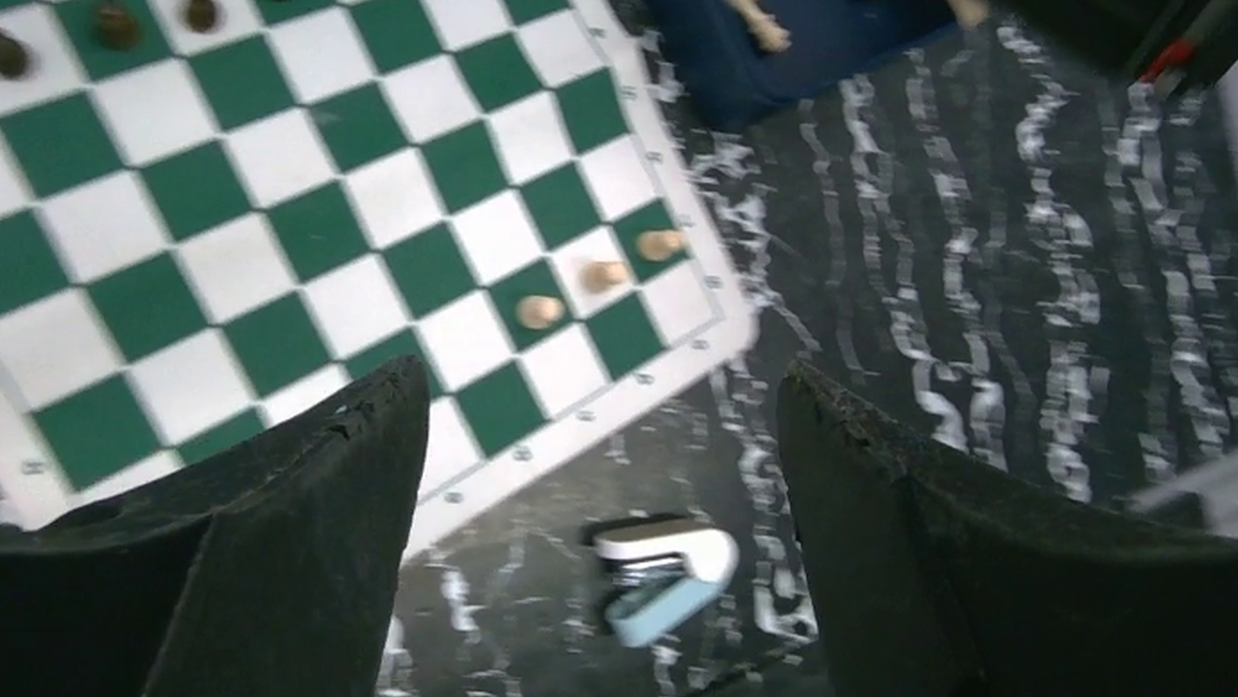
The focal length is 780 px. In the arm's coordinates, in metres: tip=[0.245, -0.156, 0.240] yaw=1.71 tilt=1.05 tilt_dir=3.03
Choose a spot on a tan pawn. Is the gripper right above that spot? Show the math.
Tan pawn: at (538, 312)
Going straight down, the gripper lands at: (405, 376)
Gap right in the image ≈ 0.058 m
Gap up in the image ≈ 0.029 m
Image right, in the arm's axes = (cos(yaw), sin(yaw)) = (cos(1.71), sin(1.71)) = (-0.139, 0.990)
Image up, in the arm's axes = (-sin(yaw), cos(yaw)) = (-0.990, -0.139)
Move = gap right * image right + gap up * image up = 0.058 * (-0.139, 0.990) + 0.029 * (-0.990, -0.139) = (-0.037, 0.053) m
Target = tip + move = (0.245, -0.156) + (-0.037, 0.053) = (0.208, -0.103) m
Distance to move = sqrt((-0.037)^2 + 0.053^2) = 0.065 m
Lined up (within 0.02 m)? 0.065 >= 0.02, so no
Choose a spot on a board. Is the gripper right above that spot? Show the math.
Board: at (196, 221)
Going straight down, the gripper lands at: (405, 376)
Gap right in the image ≈ -0.090 m
Gap up in the image ≈ 0.064 m
Image right, in the arm's axes = (cos(yaw), sin(yaw)) = (cos(1.71), sin(1.71)) = (-0.139, 0.990)
Image up, in the arm's axes = (-sin(yaw), cos(yaw)) = (-0.990, -0.139)
Move = gap right * image right + gap up * image up = -0.090 * (-0.139, 0.990) + 0.064 * (-0.990, -0.139) = (-0.051, -0.098) m
Target = tip + move = (0.245, -0.156) + (-0.051, -0.098) = (0.194, -0.254) m
Distance to move = sqrt((-0.051)^2 + (-0.098)^2) = 0.110 m
Lined up (within 0.02 m)? 0.110 >= 0.02, so no
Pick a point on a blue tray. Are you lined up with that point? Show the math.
Blue tray: at (850, 29)
Going straight down, the gripper lands at: (405, 376)
Gap right in the image ≈ 0.260 m
Gap up in the image ≈ 0.213 m
Image right, in the arm's axes = (cos(yaw), sin(yaw)) = (cos(1.71), sin(1.71)) = (-0.139, 0.990)
Image up, in the arm's axes = (-sin(yaw), cos(yaw)) = (-0.990, -0.139)
Move = gap right * image right + gap up * image up = 0.260 * (-0.139, 0.990) + 0.213 * (-0.990, -0.139) = (-0.247, 0.228) m
Target = tip + move = (0.245, -0.156) + (-0.247, 0.228) = (-0.002, 0.072) m
Distance to move = sqrt((-0.247)^2 + 0.228^2) = 0.336 m
Lined up (within 0.02 m)? 0.336 >= 0.02, so no
